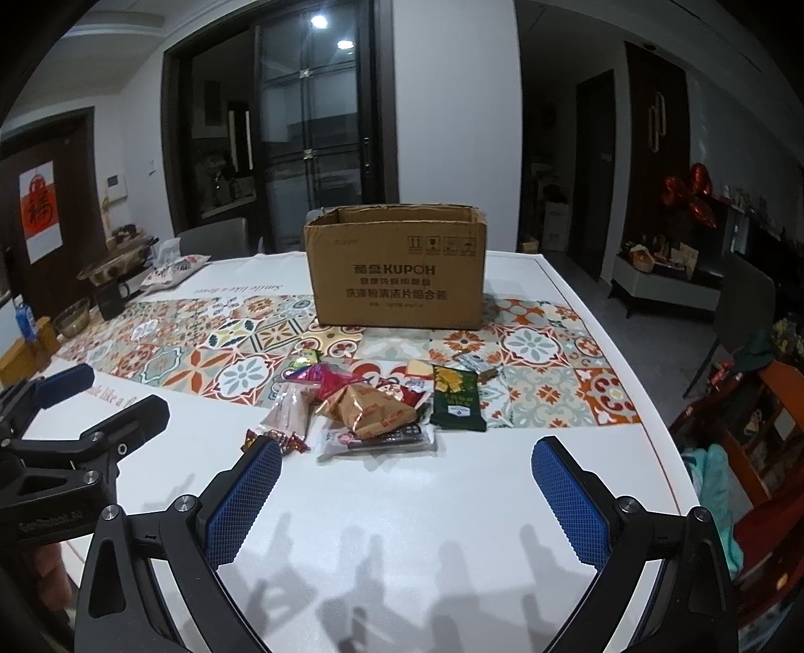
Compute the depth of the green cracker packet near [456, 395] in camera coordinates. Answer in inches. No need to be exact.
12
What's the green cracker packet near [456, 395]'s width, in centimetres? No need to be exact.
5
